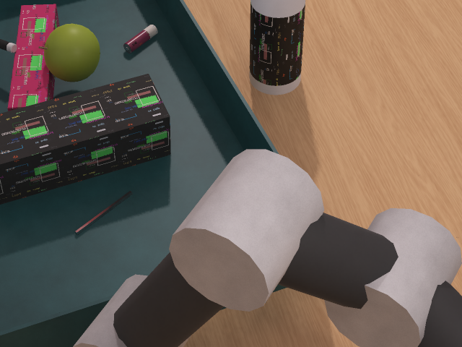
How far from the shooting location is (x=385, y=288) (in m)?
0.715

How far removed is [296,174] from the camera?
68.8 cm

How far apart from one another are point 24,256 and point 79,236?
2.45 inches

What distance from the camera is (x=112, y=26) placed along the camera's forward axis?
136.7 cm

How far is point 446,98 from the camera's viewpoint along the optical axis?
50.18 inches

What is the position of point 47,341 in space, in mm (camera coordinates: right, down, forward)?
(-173, 158, 982)

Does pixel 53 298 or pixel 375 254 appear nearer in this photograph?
pixel 375 254

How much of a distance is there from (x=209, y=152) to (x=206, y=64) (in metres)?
0.118

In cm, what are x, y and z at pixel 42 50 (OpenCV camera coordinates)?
(-23.0, -14.9, 127.4)

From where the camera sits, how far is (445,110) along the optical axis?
1260mm

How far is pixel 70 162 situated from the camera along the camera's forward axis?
3.762ft

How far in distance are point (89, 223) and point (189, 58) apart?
0.297m

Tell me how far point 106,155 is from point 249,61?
0.848 feet

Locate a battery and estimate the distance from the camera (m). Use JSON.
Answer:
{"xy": [140, 38], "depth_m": 1.330}

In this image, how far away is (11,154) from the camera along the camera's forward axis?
1.114 m

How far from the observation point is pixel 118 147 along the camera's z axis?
45.64 inches

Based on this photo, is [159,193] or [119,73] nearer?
[159,193]
